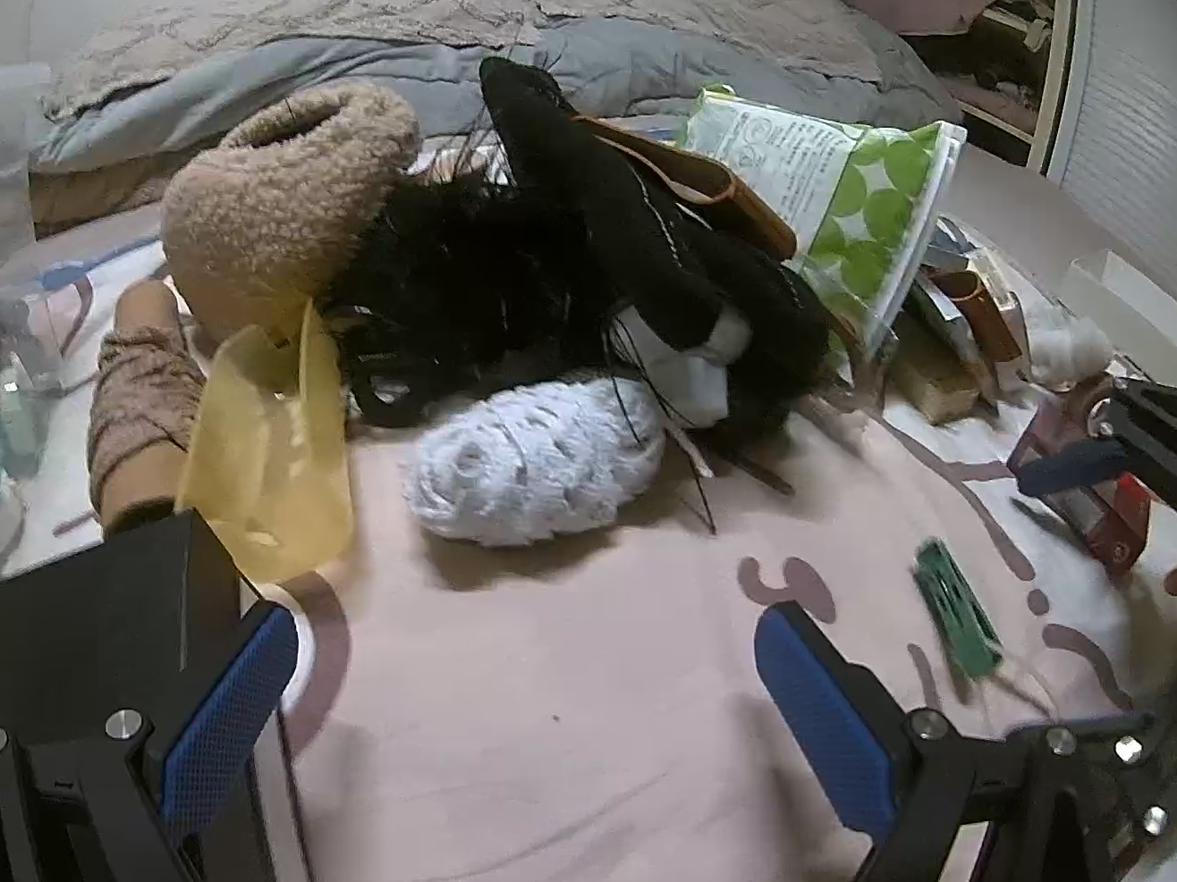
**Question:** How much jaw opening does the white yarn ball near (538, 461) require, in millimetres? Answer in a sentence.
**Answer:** The width of the white yarn ball near (538, 461) is 43mm.

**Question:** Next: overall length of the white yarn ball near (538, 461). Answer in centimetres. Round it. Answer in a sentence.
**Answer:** In the real world, the longest dimension of the white yarn ball near (538, 461) is about 8cm.

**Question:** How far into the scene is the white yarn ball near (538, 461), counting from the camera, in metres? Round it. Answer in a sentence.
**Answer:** The white yarn ball near (538, 461) lies at roughly 0.15m from the camera.

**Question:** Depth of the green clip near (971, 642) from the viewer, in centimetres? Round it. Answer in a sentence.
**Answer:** Looking through the camera, the green clip near (971, 642) is about 12cm away.

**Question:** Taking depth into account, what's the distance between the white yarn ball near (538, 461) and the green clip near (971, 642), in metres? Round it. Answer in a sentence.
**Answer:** The distance from the white yarn ball near (538, 461) to the green clip near (971, 642) is 0.15m.

